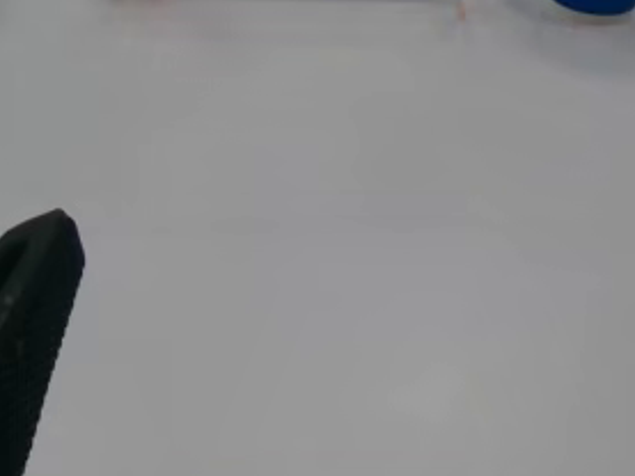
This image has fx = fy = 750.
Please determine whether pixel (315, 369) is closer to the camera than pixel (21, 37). yes
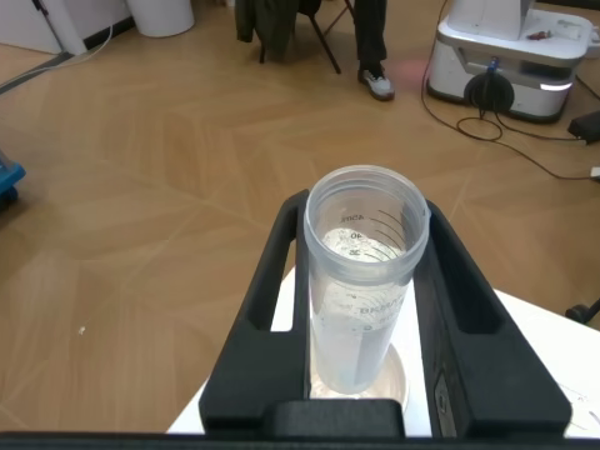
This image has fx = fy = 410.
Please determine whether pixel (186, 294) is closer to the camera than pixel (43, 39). yes
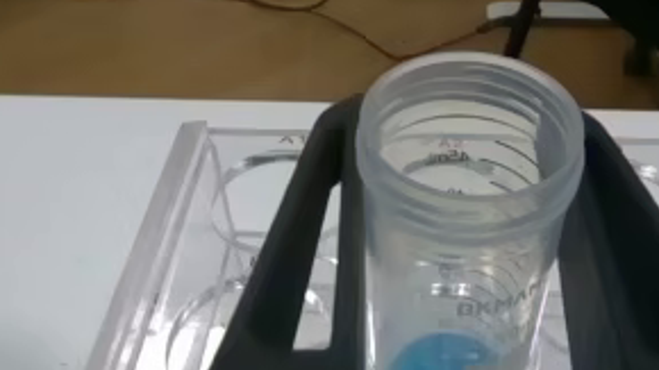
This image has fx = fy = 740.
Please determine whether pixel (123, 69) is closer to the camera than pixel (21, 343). no
